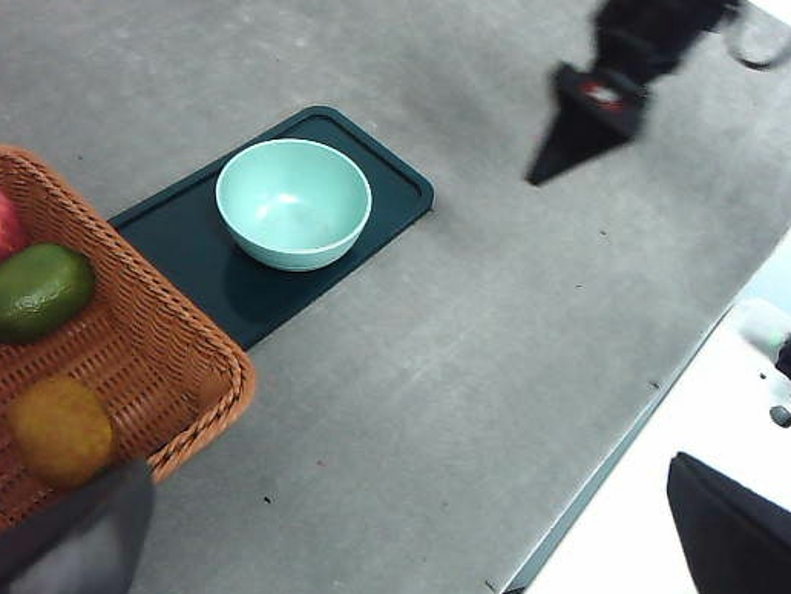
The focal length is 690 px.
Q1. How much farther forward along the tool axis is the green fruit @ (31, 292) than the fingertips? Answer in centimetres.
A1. approx. 33.1cm

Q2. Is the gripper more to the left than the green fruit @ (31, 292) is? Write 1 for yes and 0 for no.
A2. 0

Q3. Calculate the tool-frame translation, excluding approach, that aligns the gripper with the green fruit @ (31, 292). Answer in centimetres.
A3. 25.3cm to the left, 8.0cm down

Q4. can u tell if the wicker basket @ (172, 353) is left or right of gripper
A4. left

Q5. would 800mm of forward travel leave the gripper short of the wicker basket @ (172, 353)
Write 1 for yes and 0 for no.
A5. 0

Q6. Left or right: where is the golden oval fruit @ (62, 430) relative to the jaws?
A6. left

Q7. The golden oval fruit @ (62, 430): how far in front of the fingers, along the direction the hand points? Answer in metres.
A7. approx. 0.260m

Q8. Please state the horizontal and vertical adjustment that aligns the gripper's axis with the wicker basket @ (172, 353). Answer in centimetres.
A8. 16.7cm to the left, 12.7cm down

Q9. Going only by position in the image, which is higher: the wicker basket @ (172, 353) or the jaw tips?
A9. the wicker basket @ (172, 353)

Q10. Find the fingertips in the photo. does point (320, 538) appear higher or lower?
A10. lower

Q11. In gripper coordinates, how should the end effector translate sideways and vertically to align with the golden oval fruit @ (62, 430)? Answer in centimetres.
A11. 21.0cm to the left, 14.3cm down

